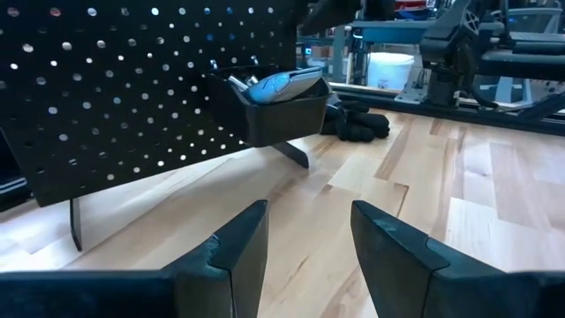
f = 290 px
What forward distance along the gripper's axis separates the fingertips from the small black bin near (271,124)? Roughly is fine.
About 14 centimetres.

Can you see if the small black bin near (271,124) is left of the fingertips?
yes

